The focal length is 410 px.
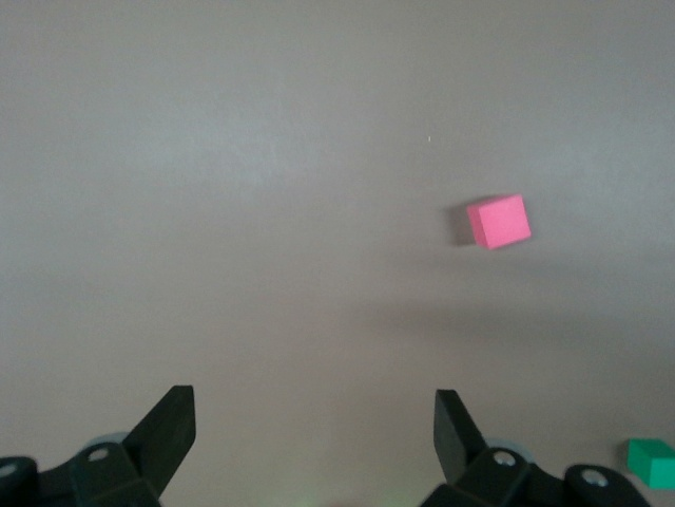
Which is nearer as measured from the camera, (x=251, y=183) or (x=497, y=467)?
(x=497, y=467)

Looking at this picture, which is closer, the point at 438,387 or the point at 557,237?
the point at 557,237

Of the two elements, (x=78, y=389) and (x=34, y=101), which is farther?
(x=78, y=389)

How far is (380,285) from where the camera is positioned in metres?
0.63

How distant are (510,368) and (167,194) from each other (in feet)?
1.96

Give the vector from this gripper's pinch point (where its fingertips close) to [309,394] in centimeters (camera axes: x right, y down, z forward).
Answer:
(-4.0, 15.8, 49.7)

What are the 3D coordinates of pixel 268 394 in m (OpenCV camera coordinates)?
(-0.118, 0.222, 0.664)

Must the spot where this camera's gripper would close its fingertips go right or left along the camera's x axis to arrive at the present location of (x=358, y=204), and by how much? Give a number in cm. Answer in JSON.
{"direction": "right", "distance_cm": 3.6}

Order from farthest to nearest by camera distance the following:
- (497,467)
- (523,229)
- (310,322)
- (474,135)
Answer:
1. (310,322)
2. (474,135)
3. (523,229)
4. (497,467)

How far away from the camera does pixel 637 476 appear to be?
65.7cm

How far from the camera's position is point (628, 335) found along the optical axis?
625 millimetres

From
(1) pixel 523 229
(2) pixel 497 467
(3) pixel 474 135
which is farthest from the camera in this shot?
(3) pixel 474 135

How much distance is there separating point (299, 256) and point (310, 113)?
21.1 centimetres

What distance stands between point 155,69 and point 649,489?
1014mm

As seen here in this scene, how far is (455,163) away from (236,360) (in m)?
0.46

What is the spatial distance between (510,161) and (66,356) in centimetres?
76.7

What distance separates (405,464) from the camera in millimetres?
672

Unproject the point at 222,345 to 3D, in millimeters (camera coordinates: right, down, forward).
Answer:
(-191, 141, 655)

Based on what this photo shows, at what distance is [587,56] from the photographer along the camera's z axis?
0.57 metres

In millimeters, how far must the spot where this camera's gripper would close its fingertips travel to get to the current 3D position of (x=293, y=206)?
477

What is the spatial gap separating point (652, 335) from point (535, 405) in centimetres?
20.6

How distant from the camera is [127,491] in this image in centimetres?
8.4

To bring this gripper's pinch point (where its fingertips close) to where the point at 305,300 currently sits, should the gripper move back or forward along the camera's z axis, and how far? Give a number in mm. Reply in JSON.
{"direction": "forward", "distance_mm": 473}

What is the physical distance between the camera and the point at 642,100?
572 millimetres

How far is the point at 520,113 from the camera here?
1.910 ft

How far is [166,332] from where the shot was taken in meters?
0.66

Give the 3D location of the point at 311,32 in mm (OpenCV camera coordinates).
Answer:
(-41, -321, 577)
